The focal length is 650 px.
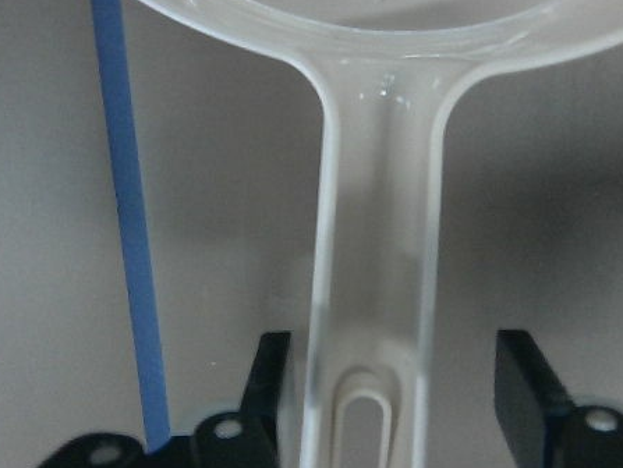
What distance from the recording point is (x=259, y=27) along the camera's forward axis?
198 mm

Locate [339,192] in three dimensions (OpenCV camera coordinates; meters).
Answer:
(0.007, -0.011, 0.170)

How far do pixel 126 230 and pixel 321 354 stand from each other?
10.6 centimetres

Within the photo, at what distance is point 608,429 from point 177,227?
171 mm

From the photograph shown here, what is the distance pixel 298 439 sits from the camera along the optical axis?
251 mm

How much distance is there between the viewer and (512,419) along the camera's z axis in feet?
0.45

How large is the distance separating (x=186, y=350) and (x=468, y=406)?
0.364 ft

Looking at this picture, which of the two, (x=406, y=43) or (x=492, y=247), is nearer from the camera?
(x=406, y=43)

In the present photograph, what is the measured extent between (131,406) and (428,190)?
0.16 m

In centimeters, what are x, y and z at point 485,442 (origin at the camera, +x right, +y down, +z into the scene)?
(6.9, 8.2, 25.7)

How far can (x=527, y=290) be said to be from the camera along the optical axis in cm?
24.1

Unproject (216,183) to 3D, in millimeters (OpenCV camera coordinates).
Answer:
(-34, -18, 235)

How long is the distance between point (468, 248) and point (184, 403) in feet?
0.41

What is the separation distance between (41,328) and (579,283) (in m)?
0.20

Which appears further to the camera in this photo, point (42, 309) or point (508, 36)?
point (42, 309)

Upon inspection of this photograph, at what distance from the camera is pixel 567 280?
24.0 centimetres

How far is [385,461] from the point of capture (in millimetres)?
170

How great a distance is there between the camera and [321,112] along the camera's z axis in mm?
223

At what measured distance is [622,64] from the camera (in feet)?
0.72

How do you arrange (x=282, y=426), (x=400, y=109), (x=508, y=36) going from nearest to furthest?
(x=282, y=426)
(x=400, y=109)
(x=508, y=36)

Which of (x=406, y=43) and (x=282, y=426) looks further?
(x=406, y=43)

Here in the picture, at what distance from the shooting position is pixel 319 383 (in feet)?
0.54

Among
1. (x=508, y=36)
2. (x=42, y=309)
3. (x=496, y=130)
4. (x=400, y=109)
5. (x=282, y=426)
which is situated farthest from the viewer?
(x=42, y=309)
